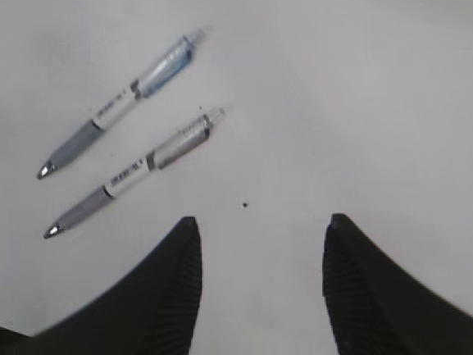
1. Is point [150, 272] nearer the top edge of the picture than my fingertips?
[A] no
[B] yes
[A] no
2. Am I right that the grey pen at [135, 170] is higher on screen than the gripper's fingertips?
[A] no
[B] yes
[B] yes
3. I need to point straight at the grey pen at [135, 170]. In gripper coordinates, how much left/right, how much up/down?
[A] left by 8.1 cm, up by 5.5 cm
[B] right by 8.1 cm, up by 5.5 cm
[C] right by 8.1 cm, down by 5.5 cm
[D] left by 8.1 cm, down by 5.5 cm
[D] left by 8.1 cm, down by 5.5 cm
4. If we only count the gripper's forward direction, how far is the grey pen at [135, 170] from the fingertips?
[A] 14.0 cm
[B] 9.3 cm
[A] 14.0 cm
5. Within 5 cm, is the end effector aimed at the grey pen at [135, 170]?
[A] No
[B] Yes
[A] No
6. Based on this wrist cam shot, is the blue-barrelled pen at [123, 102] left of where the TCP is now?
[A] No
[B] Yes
[B] Yes
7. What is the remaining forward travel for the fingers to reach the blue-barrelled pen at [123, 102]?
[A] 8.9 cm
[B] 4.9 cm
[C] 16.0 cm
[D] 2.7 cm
[C] 16.0 cm
